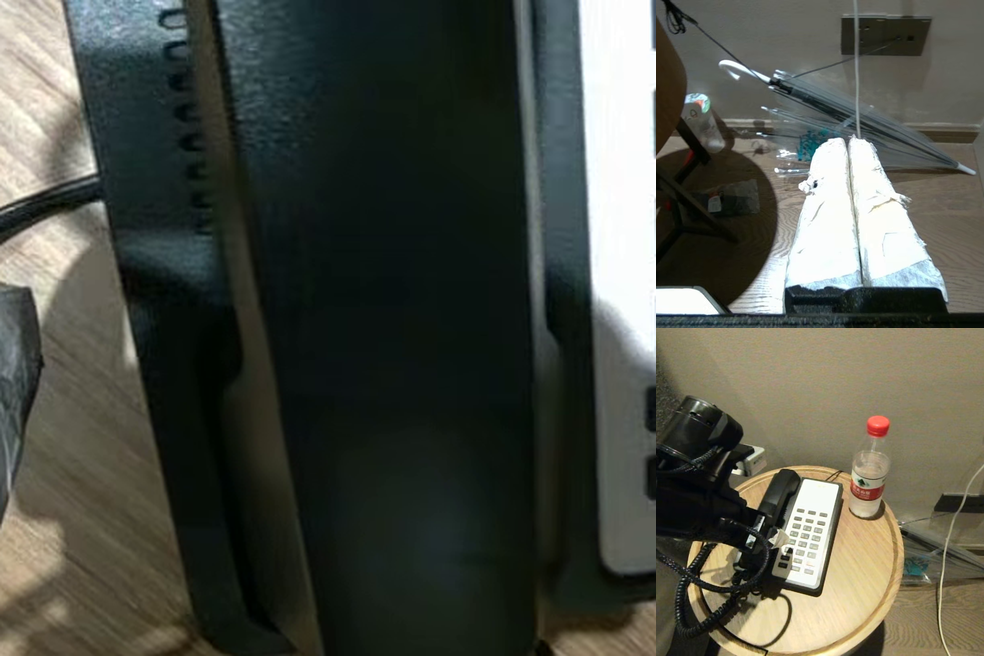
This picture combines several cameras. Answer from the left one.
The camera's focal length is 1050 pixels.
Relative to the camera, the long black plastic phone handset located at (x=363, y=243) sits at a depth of 13.5 centimetres.
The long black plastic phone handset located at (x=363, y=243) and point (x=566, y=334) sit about 5.1 centimetres from each other.
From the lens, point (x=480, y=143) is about 13.2 centimetres away.
